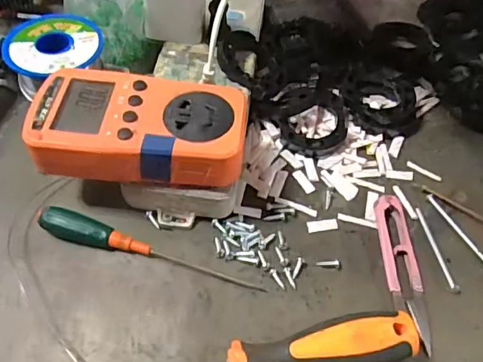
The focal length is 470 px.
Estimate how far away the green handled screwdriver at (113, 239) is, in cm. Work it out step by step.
Edges: (38, 215), (266, 291)
Actual size across the view ≈ 14.8 cm
Size in the image = √((266 − 38)² + (291 − 215)²) = 240 px
Depth = focal length × actual size ÷ size in the image = 470 × 14.8 ÷ 240 = 29.0 cm
